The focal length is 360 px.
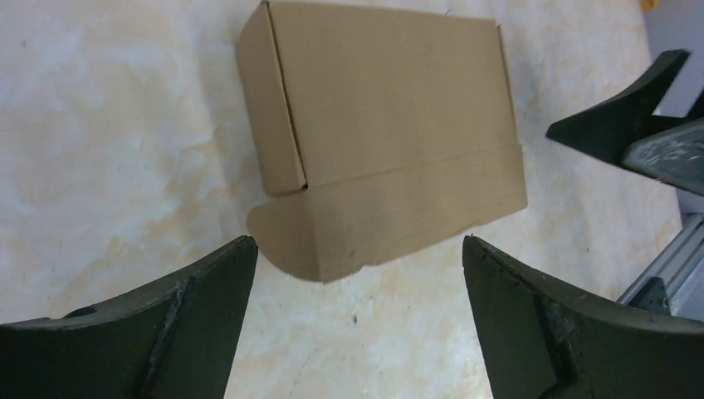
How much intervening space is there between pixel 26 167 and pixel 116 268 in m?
0.060

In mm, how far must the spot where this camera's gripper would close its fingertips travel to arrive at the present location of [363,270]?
107

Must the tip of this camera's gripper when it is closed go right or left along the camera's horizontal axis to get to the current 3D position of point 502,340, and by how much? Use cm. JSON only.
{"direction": "right", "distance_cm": 4.3}

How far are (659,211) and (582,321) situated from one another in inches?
23.80

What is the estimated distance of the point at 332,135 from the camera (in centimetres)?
18.5

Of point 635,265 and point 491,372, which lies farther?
point 635,265

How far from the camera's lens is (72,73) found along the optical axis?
171 millimetres

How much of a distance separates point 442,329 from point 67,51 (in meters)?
0.297

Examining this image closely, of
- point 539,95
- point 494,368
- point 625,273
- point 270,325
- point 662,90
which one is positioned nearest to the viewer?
point 494,368

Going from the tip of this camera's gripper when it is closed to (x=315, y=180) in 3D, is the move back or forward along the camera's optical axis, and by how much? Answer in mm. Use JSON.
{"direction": "forward", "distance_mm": 29}

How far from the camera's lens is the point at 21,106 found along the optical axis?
6.34 inches

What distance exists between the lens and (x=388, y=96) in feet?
0.671

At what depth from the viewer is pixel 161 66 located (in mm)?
191

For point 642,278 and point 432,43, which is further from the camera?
point 642,278

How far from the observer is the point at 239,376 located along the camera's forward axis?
205mm

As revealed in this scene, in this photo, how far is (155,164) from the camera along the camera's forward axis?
0.188 meters

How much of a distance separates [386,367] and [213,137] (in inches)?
7.70

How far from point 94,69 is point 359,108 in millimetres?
133

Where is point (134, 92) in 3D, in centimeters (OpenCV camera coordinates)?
(-11.6, -5.5, 18.4)

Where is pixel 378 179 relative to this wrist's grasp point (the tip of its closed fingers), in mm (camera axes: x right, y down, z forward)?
(12, -30, 49)

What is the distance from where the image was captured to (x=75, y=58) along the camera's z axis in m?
0.172

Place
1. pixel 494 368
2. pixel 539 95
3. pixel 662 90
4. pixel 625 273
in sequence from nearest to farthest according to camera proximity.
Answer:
pixel 494 368 < pixel 662 90 < pixel 539 95 < pixel 625 273

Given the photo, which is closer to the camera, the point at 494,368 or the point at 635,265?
the point at 494,368

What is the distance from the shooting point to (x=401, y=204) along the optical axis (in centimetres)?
20.4

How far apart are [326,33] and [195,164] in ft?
0.329

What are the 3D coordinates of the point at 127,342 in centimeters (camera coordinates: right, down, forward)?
(-4.4, 2.7, 6.7)

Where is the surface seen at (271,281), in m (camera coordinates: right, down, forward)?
(-0.053, 0.050, 0.218)
